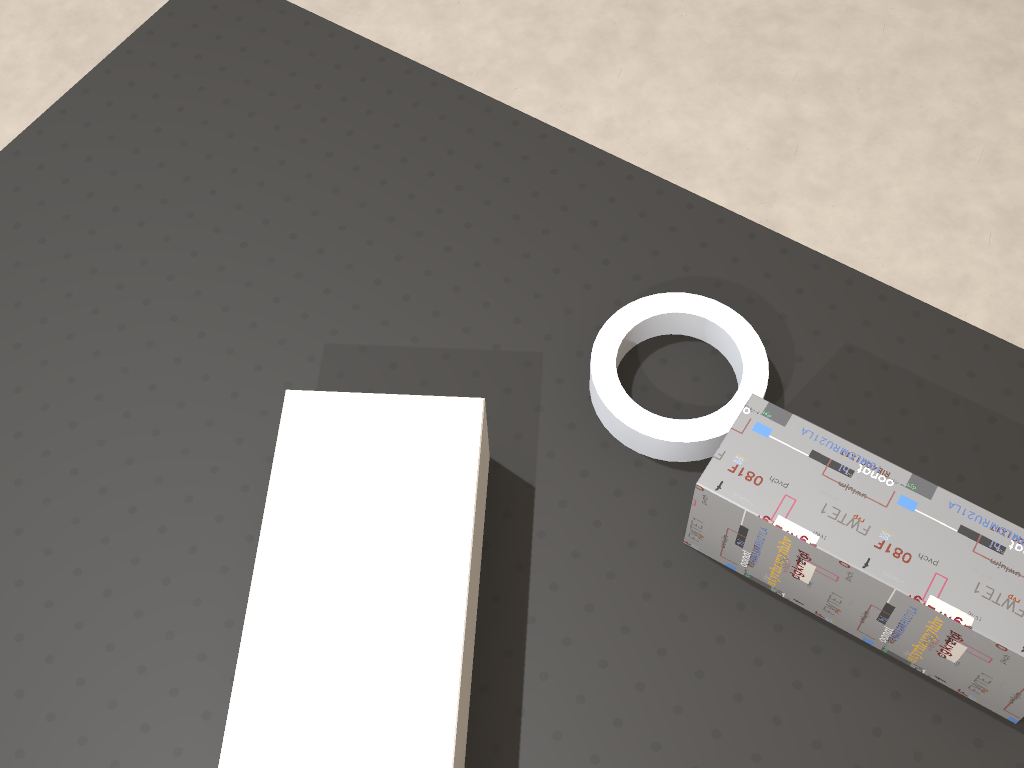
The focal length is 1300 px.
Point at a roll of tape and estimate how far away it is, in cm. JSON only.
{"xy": [680, 321], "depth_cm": 80.8}
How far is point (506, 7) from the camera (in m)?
2.13
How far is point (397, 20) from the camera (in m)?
2.12
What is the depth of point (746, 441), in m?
0.69
